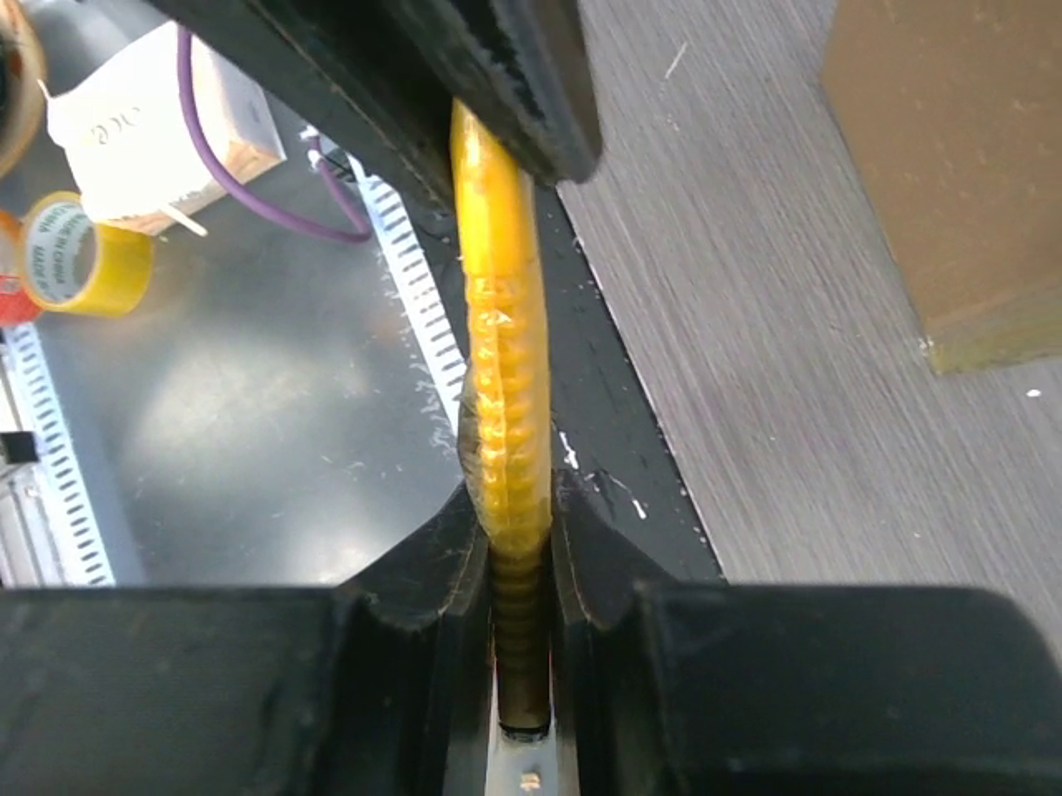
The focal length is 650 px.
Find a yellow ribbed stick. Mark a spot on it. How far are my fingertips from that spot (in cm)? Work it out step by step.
Where the fingertips would meet: pixel (521, 475), depth ≈ 14.9 cm
Yellow ribbed stick: pixel (492, 189), depth ≈ 7.7 cm
Ahead = object depth - fingertip depth = 7.7 - 14.9 = -7.2 cm
Right of the fingertips ≈ -0.2 cm
Down from the fingertips ≈ -4.3 cm
Distance = √(ahead² + right² + down²) = √((-7.2)² + (-0.2)² + (-4.3)²) = 8.4 cm
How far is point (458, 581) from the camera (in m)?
0.08
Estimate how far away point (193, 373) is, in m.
0.51
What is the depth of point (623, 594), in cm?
7.5
